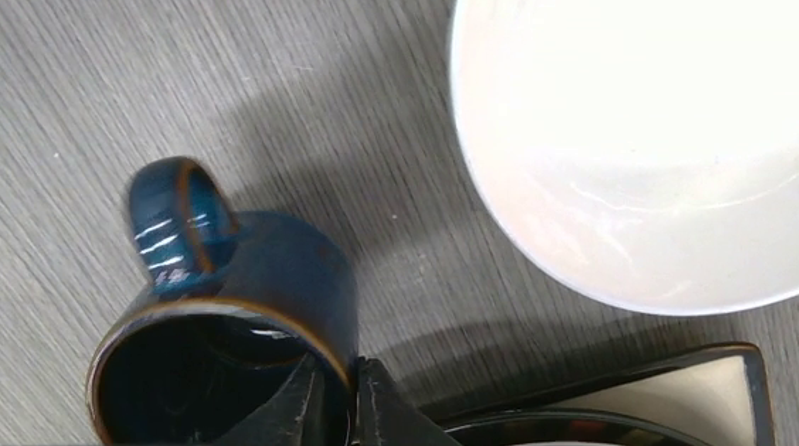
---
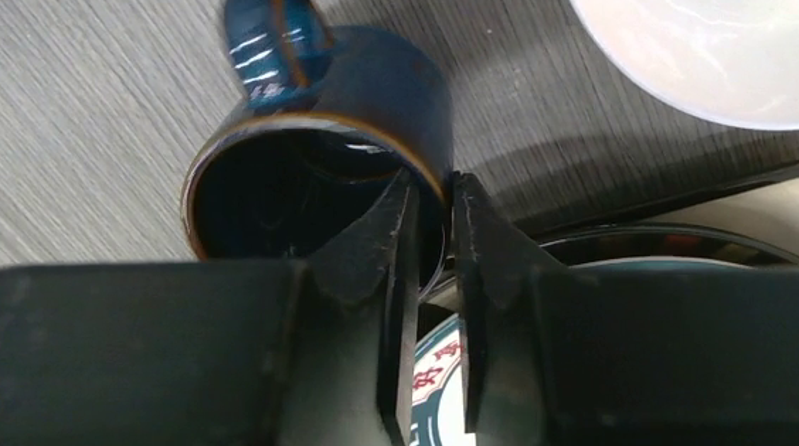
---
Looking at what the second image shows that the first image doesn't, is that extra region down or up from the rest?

down

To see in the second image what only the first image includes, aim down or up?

up

